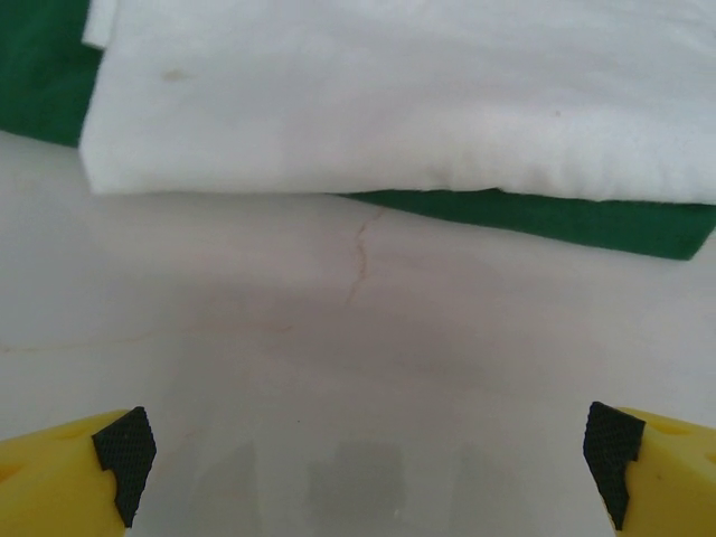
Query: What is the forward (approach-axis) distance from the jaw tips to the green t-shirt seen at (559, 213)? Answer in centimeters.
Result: Around 8.3 cm
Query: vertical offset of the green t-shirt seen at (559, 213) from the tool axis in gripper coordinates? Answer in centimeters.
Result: Up by 2.1 cm
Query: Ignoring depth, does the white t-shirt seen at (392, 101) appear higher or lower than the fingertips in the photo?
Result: Higher
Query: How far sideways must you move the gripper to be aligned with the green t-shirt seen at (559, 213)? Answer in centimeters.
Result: Right by 7.1 cm
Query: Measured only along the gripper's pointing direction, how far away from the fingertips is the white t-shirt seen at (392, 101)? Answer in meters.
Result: Around 0.081 m
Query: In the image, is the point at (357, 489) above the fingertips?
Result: No
